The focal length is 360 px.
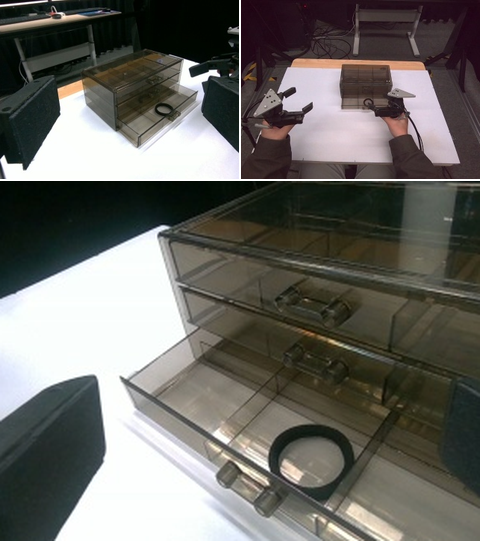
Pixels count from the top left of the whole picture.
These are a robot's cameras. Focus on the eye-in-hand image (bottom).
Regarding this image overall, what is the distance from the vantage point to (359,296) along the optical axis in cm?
15.0

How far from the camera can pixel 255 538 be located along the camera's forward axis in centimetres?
17.0

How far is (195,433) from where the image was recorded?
0.19 meters

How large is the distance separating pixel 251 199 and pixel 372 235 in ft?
0.29

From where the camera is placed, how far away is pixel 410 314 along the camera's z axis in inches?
5.47

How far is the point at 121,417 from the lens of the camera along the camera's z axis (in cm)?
24.7

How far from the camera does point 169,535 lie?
0.580ft

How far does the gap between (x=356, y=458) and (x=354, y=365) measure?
5.4 centimetres

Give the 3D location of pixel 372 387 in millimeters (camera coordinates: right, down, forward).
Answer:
(64, 13, 172)

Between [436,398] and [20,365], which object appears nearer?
[436,398]

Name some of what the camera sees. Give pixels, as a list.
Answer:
- small black ring band (310, 460)

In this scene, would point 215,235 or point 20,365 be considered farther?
point 20,365

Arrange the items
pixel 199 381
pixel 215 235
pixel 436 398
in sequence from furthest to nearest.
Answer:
pixel 199 381, pixel 215 235, pixel 436 398

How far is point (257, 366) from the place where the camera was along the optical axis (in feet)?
0.76

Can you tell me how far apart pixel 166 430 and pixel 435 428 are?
15.4cm

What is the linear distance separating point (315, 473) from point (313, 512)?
3.8cm

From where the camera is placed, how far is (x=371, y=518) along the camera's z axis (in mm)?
167

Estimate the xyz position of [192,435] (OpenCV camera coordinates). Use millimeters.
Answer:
(-27, 42, 198)
